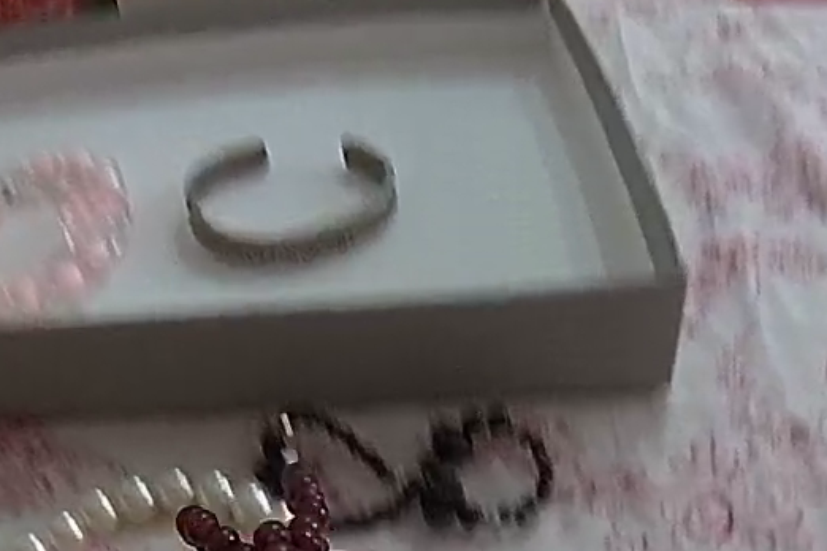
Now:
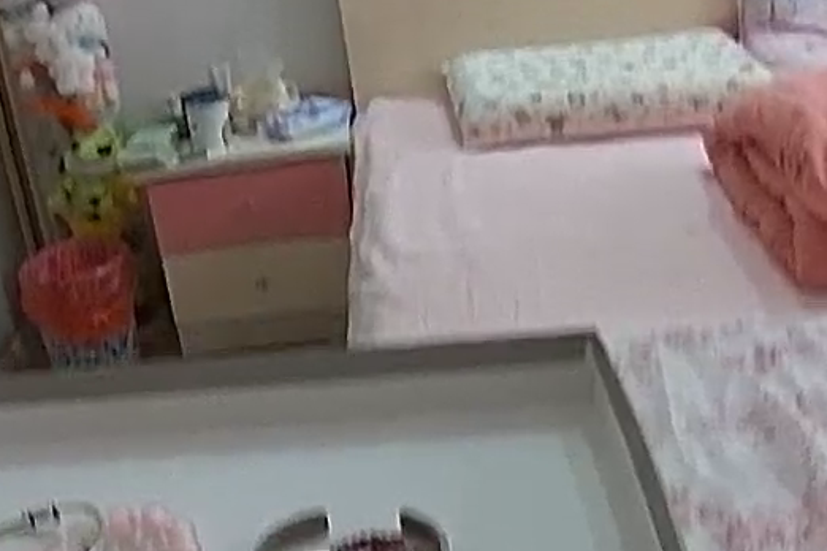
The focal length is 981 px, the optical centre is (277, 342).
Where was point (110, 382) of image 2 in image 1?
[43, 40]
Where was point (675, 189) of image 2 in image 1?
out of view
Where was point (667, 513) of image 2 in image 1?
[629, 144]
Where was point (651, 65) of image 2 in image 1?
out of view
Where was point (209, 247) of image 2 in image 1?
out of view
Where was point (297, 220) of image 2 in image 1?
out of view
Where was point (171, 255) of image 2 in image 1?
out of view
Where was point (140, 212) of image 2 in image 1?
out of view
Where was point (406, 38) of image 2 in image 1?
out of view
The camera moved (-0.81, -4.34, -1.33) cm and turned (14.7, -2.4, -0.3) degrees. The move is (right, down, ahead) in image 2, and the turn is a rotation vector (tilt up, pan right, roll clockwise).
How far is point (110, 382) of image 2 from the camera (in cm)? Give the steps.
In image 1: (43, 40)
Lens distortion: too large to triangulate
Depth by eye ≈ 44.2 cm
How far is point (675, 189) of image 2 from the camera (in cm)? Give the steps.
In image 1: out of view, so can't triangulate
Depth by eye ≈ 150.9 cm
